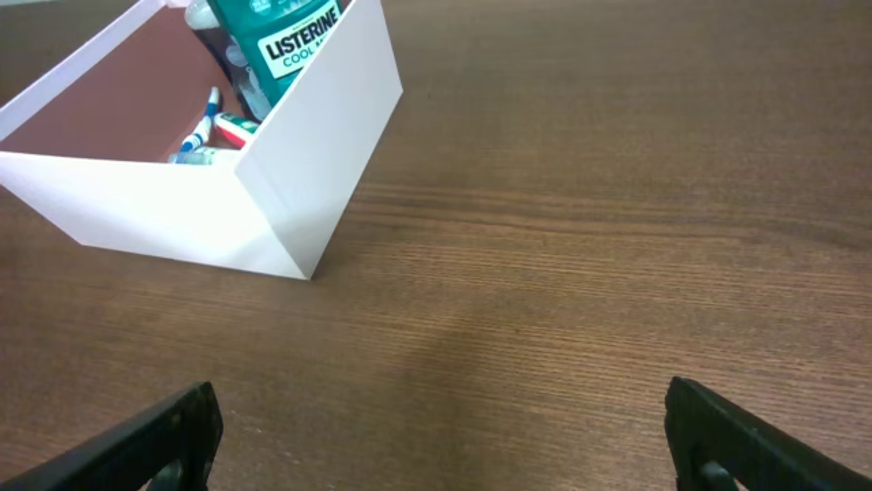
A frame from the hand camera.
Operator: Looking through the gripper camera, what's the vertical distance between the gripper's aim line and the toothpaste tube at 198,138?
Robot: Up by 0.6 centimeters.
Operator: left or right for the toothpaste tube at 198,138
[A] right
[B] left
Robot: [B] left
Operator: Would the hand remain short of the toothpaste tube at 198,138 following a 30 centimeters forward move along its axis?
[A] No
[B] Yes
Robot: [A] No
